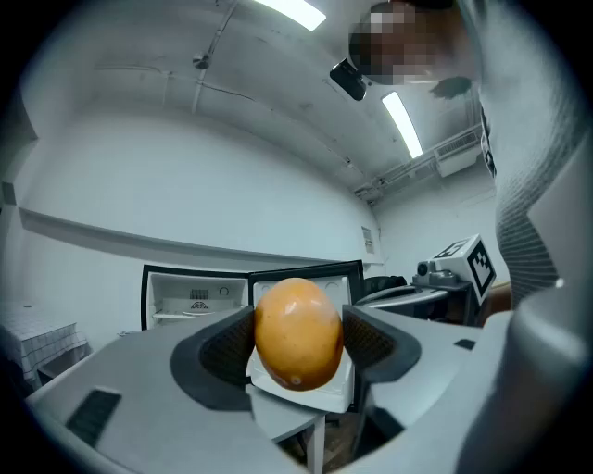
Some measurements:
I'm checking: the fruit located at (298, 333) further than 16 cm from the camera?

No

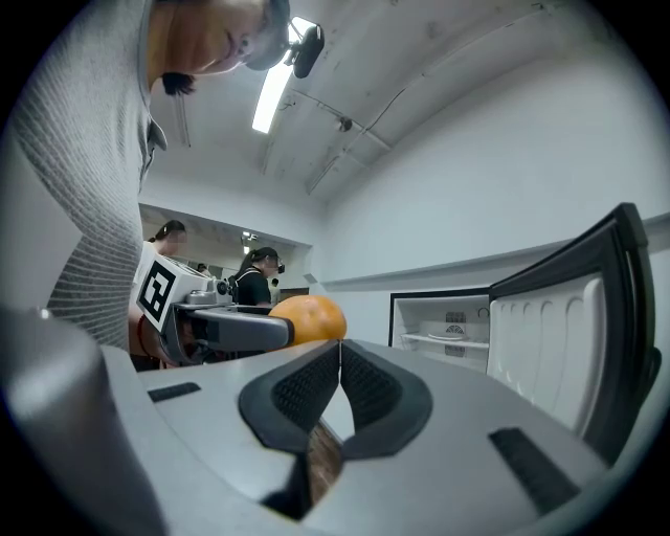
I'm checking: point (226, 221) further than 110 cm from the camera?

Yes

